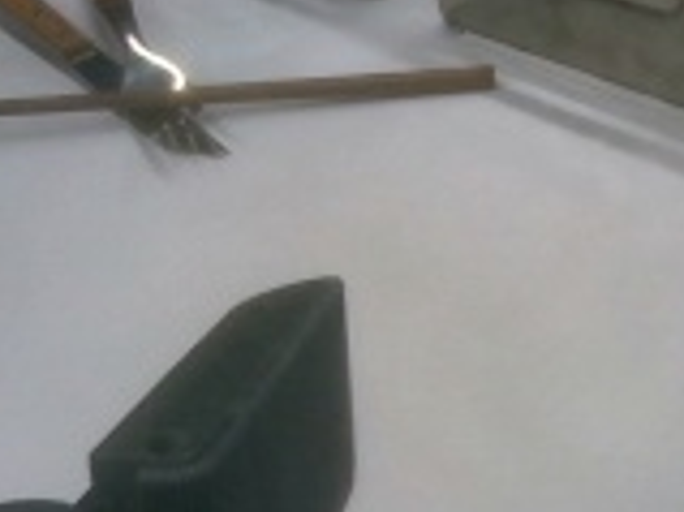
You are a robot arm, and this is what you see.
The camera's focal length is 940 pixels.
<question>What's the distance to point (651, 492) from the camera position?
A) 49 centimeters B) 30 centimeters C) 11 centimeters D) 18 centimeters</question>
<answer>D)</answer>
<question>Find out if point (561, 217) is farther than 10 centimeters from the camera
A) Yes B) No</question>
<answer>A)</answer>
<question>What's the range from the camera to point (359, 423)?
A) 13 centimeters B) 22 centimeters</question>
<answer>B)</answer>
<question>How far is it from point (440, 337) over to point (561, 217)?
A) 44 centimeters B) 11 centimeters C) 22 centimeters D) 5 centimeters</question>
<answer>D)</answer>
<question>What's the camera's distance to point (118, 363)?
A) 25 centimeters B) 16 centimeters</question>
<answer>A)</answer>
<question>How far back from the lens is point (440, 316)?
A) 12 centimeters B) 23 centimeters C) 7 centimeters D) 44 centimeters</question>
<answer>B)</answer>
